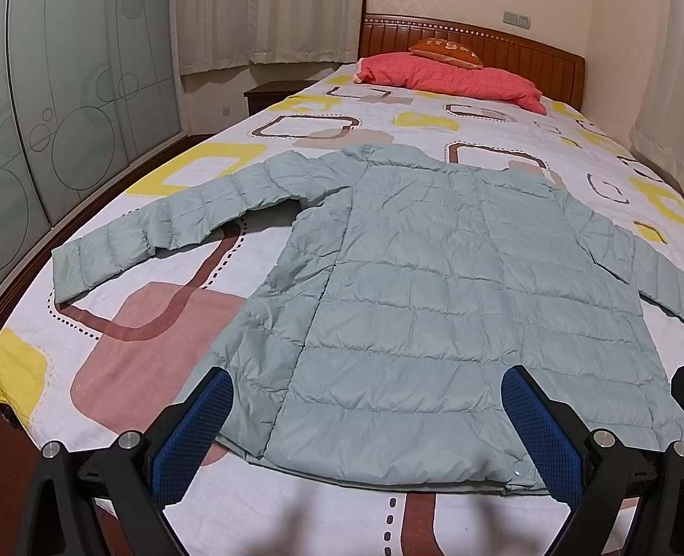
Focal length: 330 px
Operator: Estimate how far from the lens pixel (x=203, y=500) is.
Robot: 6.4 inches or so.
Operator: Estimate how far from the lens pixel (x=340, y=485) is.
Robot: 6.8 inches or so.
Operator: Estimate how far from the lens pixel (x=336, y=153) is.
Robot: 20.6 inches or so.
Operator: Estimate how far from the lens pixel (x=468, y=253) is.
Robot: 13.1 inches or so.
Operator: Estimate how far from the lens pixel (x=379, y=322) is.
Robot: 10.4 inches or so.
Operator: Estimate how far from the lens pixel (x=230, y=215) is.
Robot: 14.7 inches or so.
